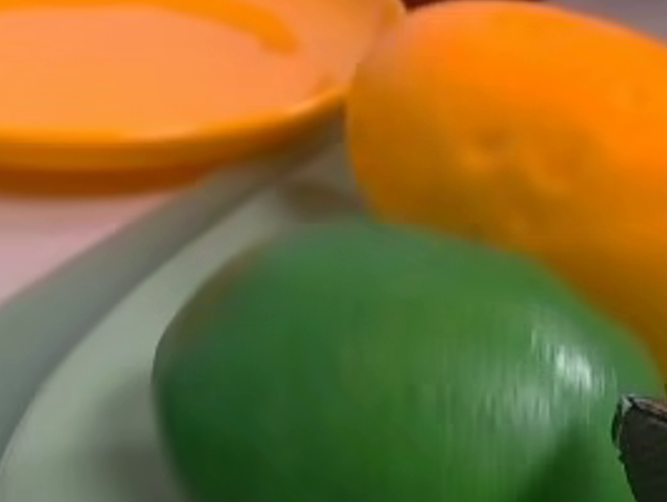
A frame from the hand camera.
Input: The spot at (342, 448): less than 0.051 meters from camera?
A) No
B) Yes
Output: A
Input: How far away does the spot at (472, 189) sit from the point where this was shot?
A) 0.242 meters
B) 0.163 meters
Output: B
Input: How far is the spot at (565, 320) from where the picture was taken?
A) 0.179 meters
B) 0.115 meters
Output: B
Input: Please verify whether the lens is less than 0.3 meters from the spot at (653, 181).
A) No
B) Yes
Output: B
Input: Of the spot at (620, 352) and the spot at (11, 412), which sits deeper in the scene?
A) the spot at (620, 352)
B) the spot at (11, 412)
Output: B
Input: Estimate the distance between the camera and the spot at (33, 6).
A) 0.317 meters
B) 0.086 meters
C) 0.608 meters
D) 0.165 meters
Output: A
